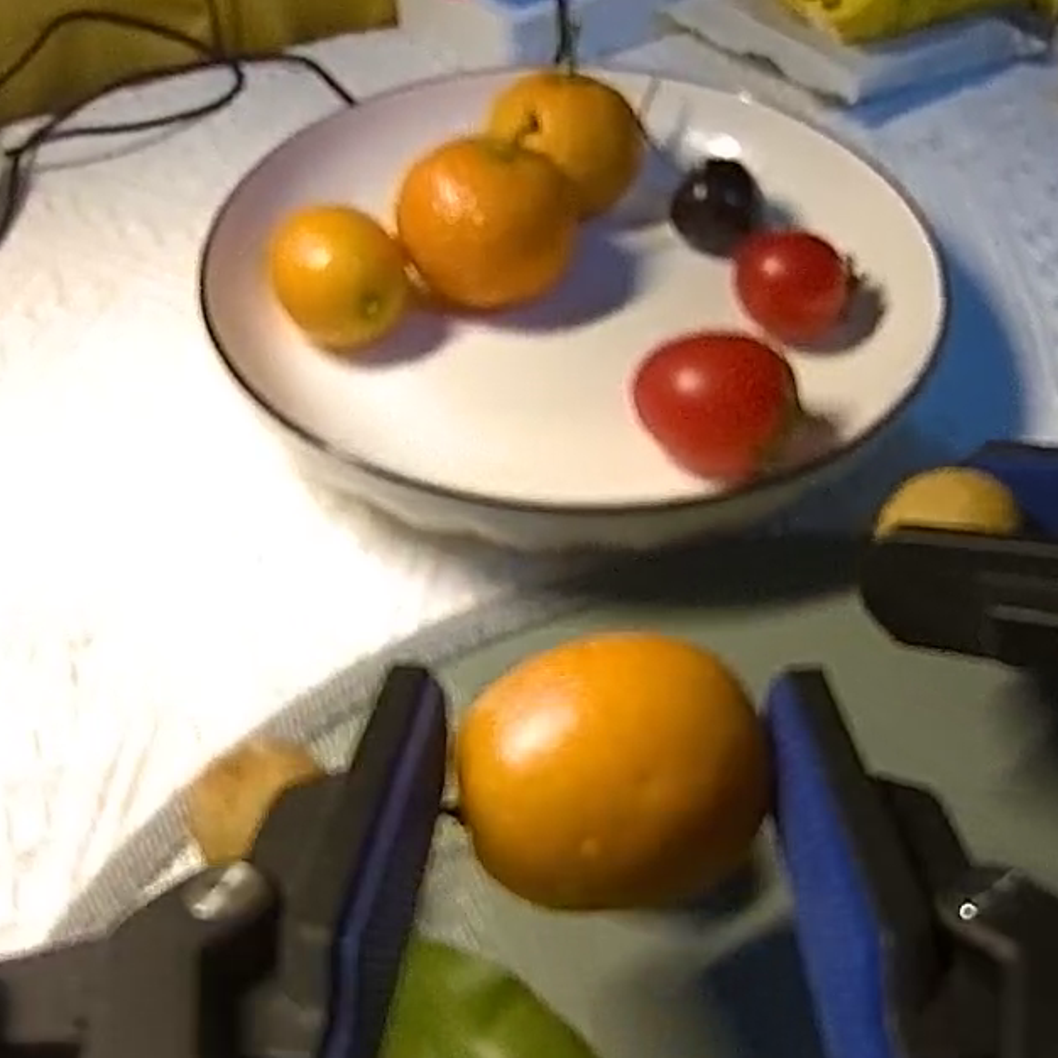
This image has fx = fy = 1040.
Prompt: In camera depth, does carrying the white plate seen at column 499, row 423 to the orange seen at column 610, row 766 take it farther from the lens or closer to the lens? Format: JSON
Response: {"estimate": "closer"}

Prompt: Is a finger opening of 7.7 cm too small for the orange seen at column 610, row 766? Format: JSON
Response: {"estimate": false}

Prompt: To place the white plate seen at column 499, row 423 at the orange seen at column 610, row 766, would a person move it down or up in the picture? Format: JSON
Response: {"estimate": "down"}

